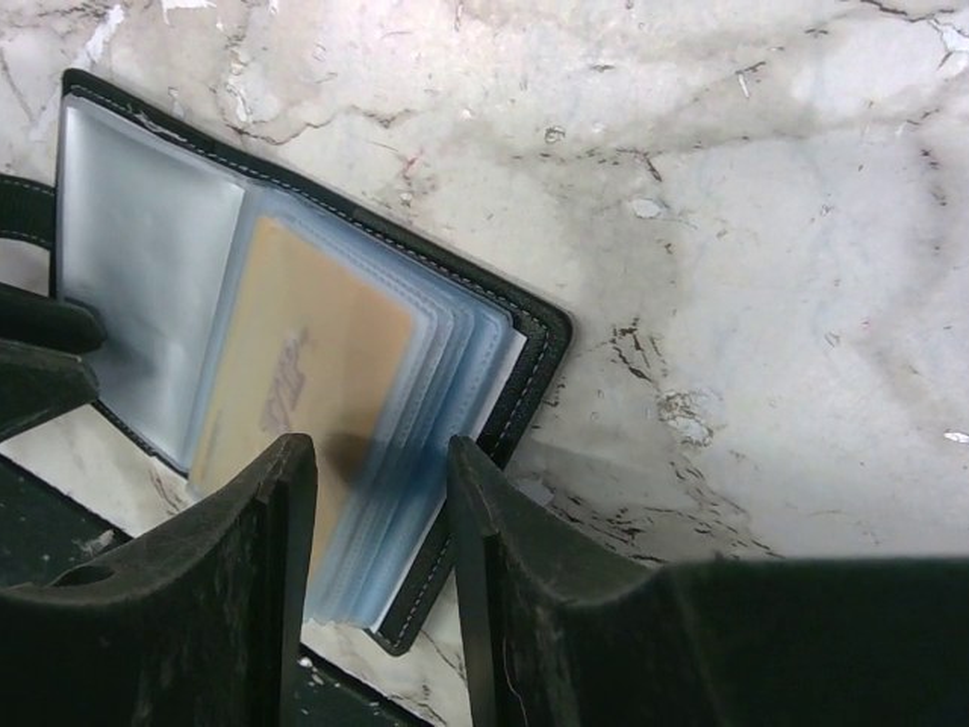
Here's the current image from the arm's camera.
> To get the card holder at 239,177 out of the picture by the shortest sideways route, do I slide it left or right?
left
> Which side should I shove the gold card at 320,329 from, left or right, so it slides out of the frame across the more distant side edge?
left
